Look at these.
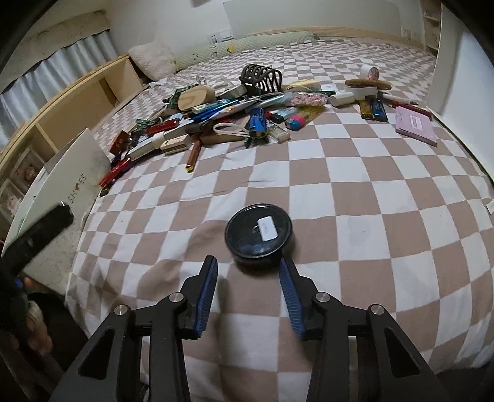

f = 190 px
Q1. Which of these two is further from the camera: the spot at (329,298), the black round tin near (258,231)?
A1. The farther one is the black round tin near (258,231).

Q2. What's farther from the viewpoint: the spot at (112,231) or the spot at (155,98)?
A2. The spot at (155,98) is the farther one.

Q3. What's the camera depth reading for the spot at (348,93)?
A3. 23.6 cm or so.

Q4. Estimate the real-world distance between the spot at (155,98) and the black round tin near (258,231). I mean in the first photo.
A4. Looks like 80.3 cm.

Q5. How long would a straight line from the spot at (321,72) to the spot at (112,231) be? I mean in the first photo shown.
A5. Roughly 56.1 cm.

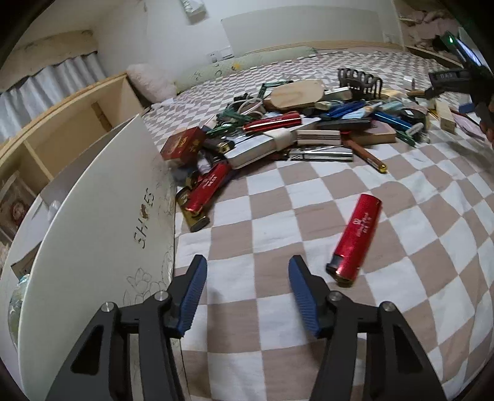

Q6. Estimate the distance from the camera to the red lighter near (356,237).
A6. It's 11.8 cm away.

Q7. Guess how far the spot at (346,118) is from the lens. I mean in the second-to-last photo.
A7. Roughly 22.1 cm.

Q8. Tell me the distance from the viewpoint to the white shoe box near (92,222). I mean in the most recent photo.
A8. Estimated at 8.1 cm.

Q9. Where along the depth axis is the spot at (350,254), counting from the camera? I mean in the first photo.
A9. Roughly 11.5 cm.

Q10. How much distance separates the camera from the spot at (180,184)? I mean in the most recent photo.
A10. 25.4 cm.

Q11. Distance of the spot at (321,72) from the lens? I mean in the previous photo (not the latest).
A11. Its depth is about 37.0 cm.

